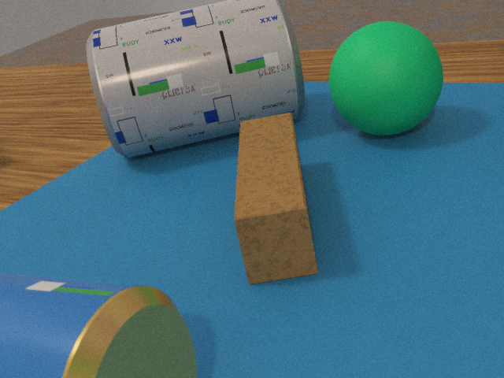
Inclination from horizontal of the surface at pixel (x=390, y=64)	62°
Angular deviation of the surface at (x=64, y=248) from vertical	90°
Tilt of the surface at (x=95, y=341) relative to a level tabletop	47°
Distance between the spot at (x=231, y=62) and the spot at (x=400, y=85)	8.9 cm
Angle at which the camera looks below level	25°
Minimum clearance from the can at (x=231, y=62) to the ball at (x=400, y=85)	1.6 cm
